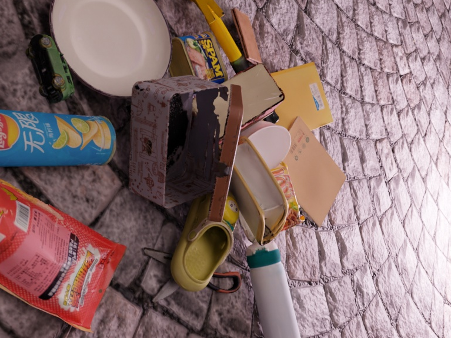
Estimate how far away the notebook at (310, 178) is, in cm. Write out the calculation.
Opposite edges: (298, 117), (320, 226)
True size ≈ 24.2 cm
Apparent size = sqrt((320 - 298)^2 + (226 - 117)^2) = 111 px
Focal length ≈ 540 px
Depth = focal length * true size / apparent size = 540 * 24.2 / 111 = 117.7 cm
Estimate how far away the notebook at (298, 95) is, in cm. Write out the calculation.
Opposite edges: (293, 66), (311, 129)
True size ≈ 14.1 cm
Apparent size = sqrt((311 - 293)^2 + (129 - 66)^2) = 66 px
Depth = focal length * true size / apparent size = 540 * 14.1 / 66 = 115.4 cm
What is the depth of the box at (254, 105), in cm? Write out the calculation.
Opposite edges: (219, 137), (284, 94)
True size ≈ 13.5 cm
Apparent size = sqrt((284 - 219)^2 + (137 - 94)^2) = 78 px
Depth = focal length * true size / apparent size = 540 * 13.5 / 78 = 93.5 cm
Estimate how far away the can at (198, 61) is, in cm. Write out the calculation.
Opposite edges: (169, 69), (226, 69)
True size ≈ 10.0 cm
Apparent size = 226 - 169 = 57 px
Depth = focal length * true size / apparent size = 540 * 10.0 / 57 = 94.7 cm
